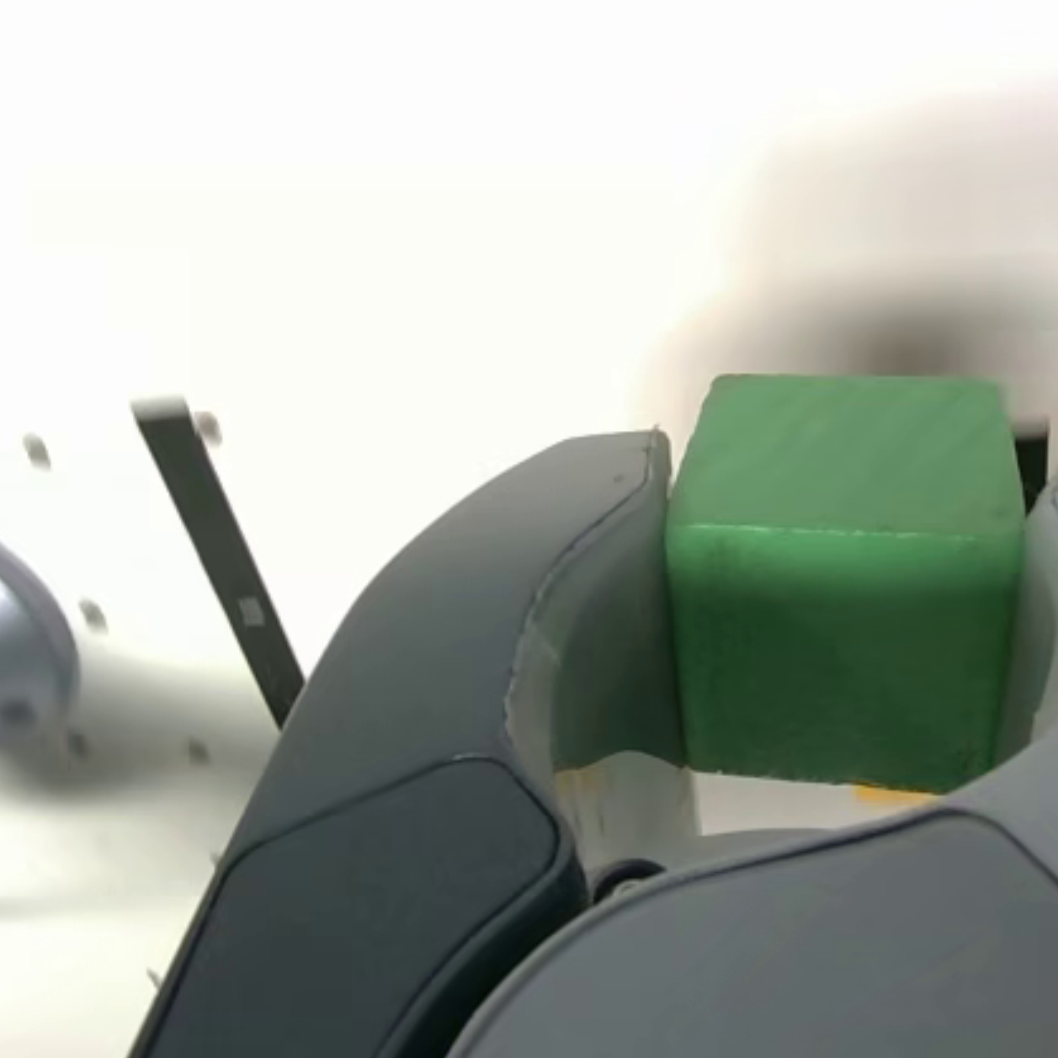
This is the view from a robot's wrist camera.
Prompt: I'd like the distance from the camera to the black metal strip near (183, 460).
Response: roughly 12.9 inches

